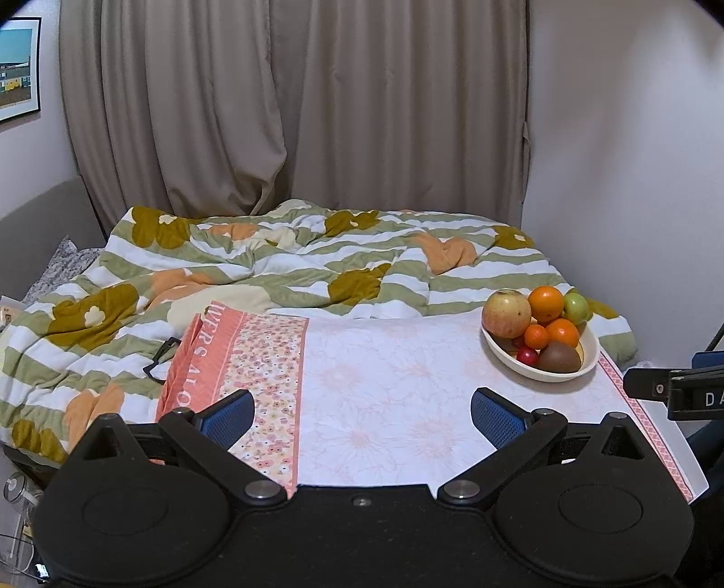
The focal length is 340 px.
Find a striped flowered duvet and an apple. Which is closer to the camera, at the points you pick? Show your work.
Striped flowered duvet: at (293, 267), depth ≈ 99.3 cm
Apple: at (506, 314), depth ≈ 41.8 cm
Depths: 41.8 < 99.3
Answer: apple
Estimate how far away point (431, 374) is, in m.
0.437
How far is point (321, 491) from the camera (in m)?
0.062
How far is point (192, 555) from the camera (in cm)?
3.9
